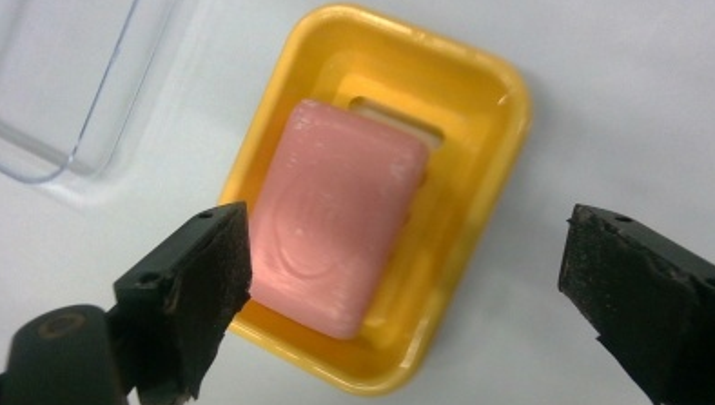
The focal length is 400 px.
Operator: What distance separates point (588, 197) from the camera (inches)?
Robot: 6.3
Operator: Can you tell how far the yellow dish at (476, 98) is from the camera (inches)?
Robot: 5.8
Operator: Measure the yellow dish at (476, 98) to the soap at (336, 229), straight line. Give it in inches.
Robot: 2.8
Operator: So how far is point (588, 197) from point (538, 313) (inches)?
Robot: 2.1
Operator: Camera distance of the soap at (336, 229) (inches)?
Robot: 5.3
